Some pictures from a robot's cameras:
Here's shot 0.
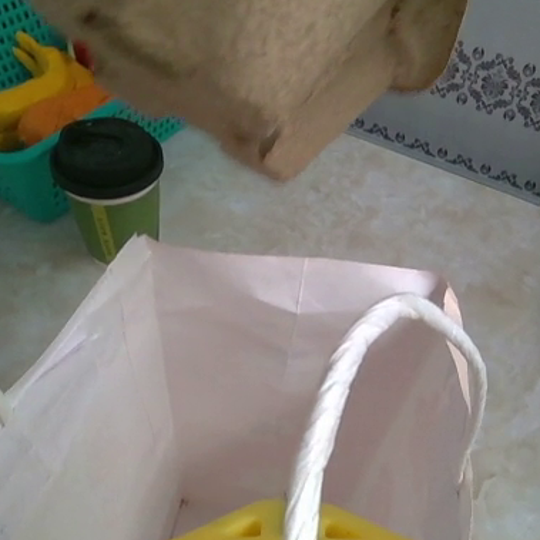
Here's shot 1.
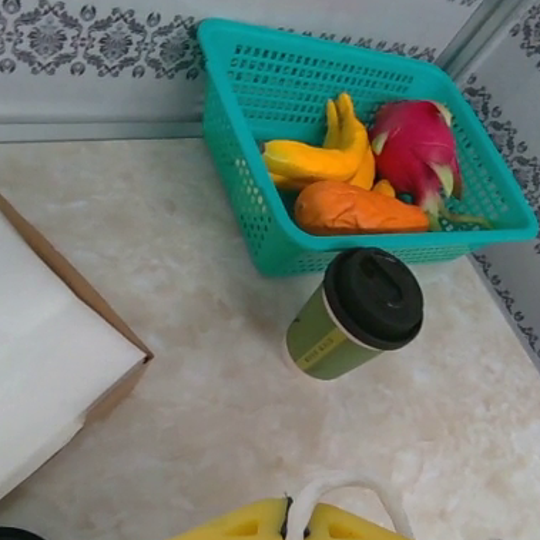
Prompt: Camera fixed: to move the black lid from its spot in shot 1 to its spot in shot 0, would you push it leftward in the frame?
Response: Yes.

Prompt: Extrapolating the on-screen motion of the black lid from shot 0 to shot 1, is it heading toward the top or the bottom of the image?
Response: The bottom.

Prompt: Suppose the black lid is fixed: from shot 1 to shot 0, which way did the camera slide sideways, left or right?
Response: Right.

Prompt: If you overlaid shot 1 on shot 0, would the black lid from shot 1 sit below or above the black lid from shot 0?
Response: Below.

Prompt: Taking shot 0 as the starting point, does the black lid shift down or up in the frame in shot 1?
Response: Down.

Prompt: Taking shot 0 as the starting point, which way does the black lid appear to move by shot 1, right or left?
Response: Right.

